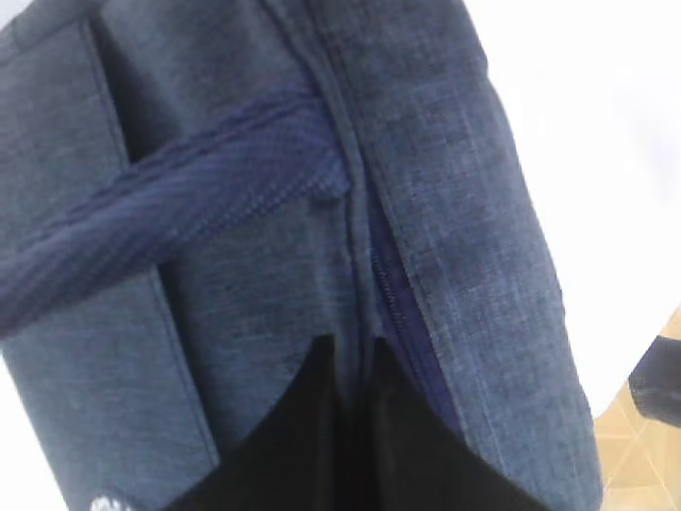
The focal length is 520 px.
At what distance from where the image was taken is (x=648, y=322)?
18.28 inches

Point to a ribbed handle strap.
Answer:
[161, 203]

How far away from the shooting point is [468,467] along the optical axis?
6.9 cm

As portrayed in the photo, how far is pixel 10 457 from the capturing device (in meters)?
0.246

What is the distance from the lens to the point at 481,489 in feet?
0.211

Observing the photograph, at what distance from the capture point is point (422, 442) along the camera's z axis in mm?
76

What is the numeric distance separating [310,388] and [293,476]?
0.027m

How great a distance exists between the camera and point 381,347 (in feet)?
0.363

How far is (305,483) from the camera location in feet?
0.216

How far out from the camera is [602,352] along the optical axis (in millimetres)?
435

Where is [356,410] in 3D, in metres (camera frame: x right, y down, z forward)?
(0.003, 0.031, 0.095)

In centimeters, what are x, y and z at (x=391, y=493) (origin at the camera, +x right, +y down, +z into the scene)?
(0.6, 3.1, 6.4)

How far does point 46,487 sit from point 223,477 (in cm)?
24.1

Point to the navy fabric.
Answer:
(447,213)
